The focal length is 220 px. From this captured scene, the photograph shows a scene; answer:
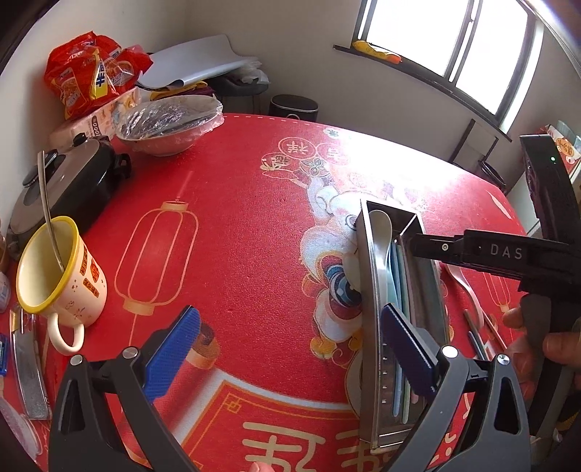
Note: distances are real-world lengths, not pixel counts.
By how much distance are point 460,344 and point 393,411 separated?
0.450 ft

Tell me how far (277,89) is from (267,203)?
1.005 meters

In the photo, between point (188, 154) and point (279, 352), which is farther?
point (188, 154)

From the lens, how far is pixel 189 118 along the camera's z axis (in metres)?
0.291

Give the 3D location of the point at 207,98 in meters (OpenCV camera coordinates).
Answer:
(-0.158, -0.280, 0.353)

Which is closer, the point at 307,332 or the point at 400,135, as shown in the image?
the point at 307,332

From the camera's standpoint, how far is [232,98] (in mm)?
880

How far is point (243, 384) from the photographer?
0.165 m

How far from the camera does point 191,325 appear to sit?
102 mm

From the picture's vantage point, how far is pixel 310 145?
0.409 meters

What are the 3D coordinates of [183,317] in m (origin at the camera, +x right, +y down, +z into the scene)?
(-0.051, 0.037, 0.097)

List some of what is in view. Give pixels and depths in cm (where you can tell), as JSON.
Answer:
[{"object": "red tablecloth", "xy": [236, 236], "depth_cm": 25.7}, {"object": "mug", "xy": [55, 269]}]

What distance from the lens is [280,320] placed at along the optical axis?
207mm

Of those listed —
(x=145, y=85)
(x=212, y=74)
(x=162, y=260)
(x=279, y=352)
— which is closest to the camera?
(x=279, y=352)

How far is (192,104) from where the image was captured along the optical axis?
1.125 feet

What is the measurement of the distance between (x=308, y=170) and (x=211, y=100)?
0.768 ft

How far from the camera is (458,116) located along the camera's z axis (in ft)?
3.152

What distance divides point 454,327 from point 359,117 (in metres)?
1.209
